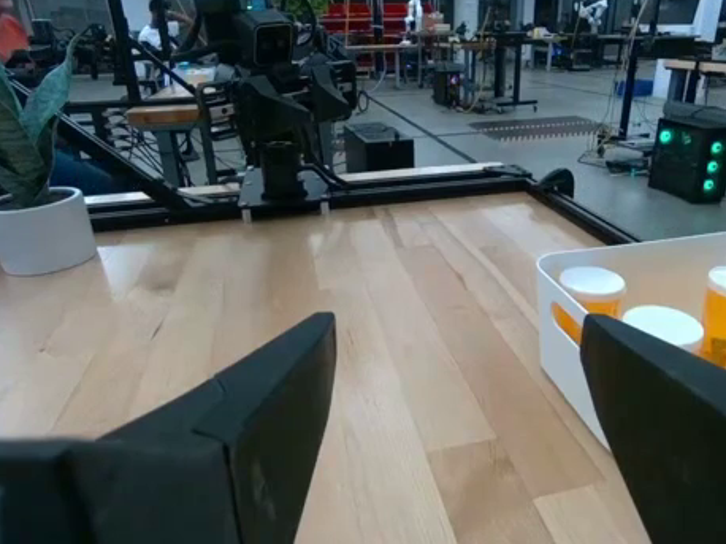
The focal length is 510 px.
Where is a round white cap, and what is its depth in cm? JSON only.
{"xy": [593, 283], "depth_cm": 35.6}
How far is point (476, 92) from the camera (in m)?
4.654
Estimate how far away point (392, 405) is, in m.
0.354
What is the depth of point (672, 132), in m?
3.136
